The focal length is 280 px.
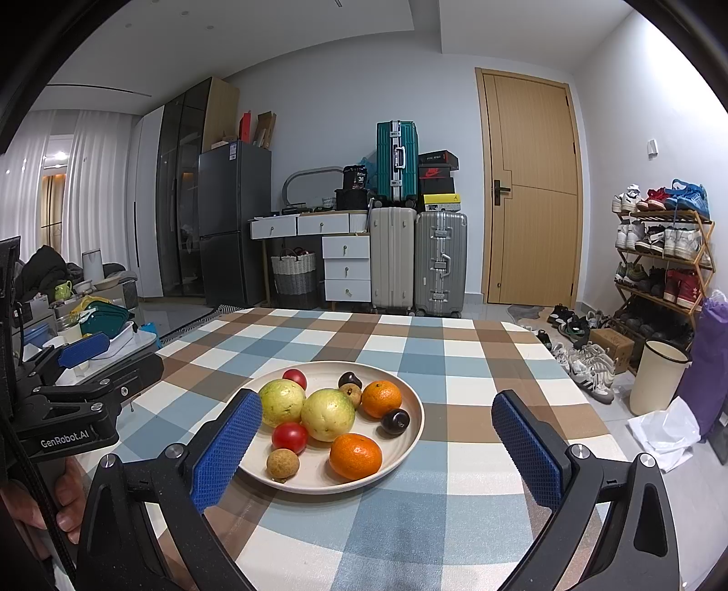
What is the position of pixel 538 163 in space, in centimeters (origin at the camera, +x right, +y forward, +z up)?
(133.2, 177.7, 125.5)

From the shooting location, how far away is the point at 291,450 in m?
0.207

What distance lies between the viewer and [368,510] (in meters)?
0.170

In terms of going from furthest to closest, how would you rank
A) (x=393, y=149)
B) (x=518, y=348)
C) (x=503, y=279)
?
(x=503, y=279)
(x=393, y=149)
(x=518, y=348)

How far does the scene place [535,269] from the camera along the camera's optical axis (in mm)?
2071

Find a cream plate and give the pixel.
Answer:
(412, 428)

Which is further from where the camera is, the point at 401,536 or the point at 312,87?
the point at 312,87

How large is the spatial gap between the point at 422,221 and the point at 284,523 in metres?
1.773

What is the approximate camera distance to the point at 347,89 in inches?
73.85

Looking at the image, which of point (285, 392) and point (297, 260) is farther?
point (297, 260)

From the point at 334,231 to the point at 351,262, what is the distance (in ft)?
0.828

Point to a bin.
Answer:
(656, 378)

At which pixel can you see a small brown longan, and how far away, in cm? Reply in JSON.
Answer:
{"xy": [283, 463], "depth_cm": 18.4}

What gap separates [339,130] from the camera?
6.624ft

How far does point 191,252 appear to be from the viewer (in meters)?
2.258

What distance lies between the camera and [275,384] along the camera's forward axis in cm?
24.4

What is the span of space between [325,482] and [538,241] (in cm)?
238.9

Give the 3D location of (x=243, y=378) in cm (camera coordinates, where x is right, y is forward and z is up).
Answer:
(-18.3, 34.5, -8.6)

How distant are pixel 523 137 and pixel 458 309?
1.583 m

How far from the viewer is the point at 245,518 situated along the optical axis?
14.9 cm

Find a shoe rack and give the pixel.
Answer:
(659, 255)
